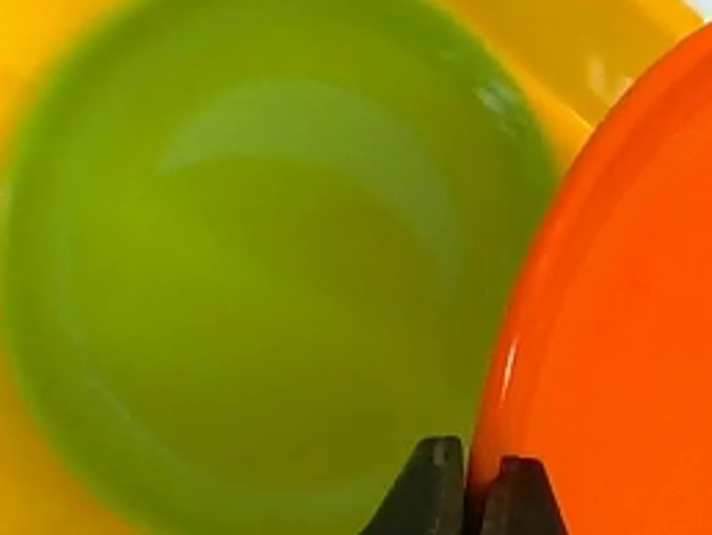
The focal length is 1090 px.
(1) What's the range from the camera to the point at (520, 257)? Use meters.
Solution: About 0.31 meters.
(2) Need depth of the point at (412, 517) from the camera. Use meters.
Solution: About 0.11 meters.
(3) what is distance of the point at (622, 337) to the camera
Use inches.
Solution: About 6 inches.
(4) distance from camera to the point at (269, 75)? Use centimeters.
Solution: About 28 centimeters.
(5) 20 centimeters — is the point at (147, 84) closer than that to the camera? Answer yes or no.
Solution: No.
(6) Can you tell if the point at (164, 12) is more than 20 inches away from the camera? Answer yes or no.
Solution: No.
